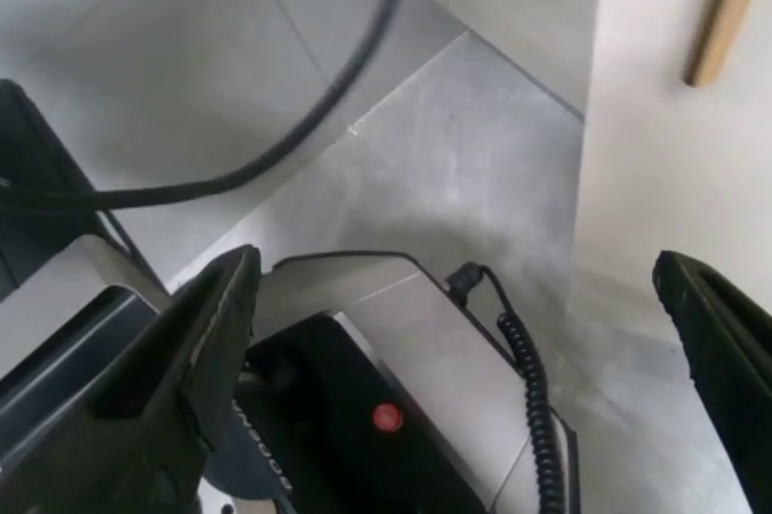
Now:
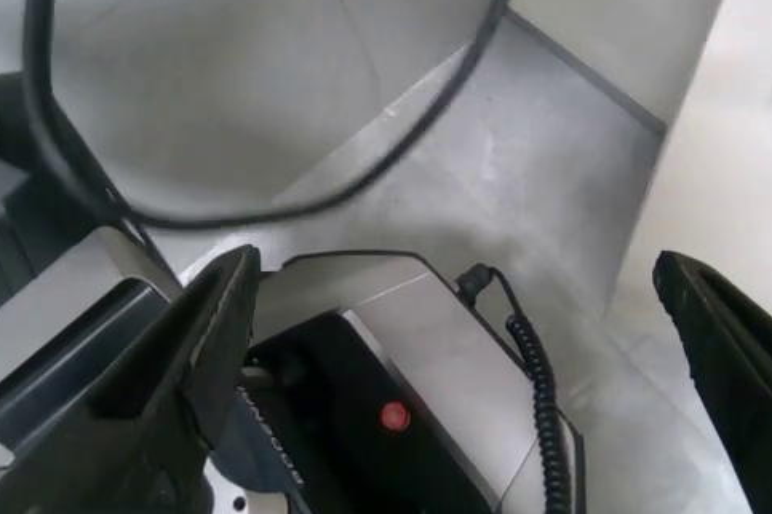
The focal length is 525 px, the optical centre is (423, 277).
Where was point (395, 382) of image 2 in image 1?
[387, 383]
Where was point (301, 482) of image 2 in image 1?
[289, 488]
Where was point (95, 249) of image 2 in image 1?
[77, 258]
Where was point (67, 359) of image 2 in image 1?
[51, 370]
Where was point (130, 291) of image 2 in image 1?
[114, 299]
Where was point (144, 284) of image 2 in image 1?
[128, 292]
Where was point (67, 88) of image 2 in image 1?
[47, 94]
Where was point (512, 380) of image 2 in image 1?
[504, 379]
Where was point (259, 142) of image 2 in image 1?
[247, 144]
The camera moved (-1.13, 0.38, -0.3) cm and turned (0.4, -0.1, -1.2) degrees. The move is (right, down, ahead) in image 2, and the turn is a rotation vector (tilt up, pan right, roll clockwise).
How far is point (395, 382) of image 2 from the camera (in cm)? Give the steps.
In image 1: (387, 383)
Lens distortion: small
Without the rotation = (387, 383) rotated by (-0.4, 0.1, 1.2) degrees = (386, 386)
Shift in x = 386 - 395 = -9 px, too small to triangulate
Depth by eye ≈ 58.6 cm
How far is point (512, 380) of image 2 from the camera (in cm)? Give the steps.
In image 1: (504, 379)
Lens distortion: small
Without the rotation = (504, 379) rotated by (-0.4, 0.1, 1.2) degrees = (503, 385)
Shift in x = 503 - 512 = -9 px, too small to triangulate
Depth by eye ≈ 59.4 cm
